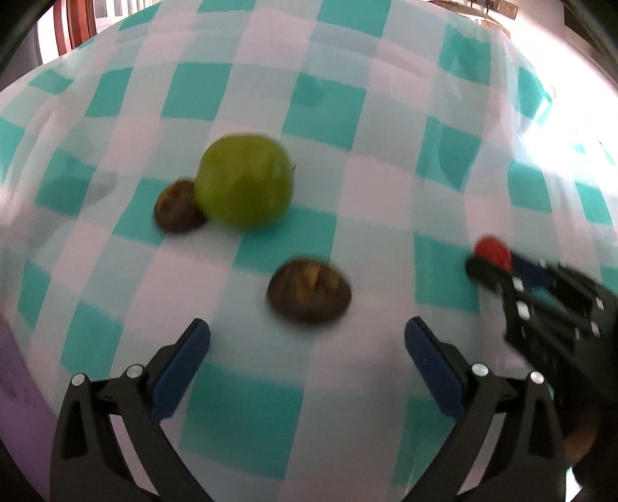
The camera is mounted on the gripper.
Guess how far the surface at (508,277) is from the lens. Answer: ~115 millimetres
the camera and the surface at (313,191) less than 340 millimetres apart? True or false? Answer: True
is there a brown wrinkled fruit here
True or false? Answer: True
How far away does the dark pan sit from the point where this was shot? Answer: Not found
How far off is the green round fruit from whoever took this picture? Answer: ~109 millimetres
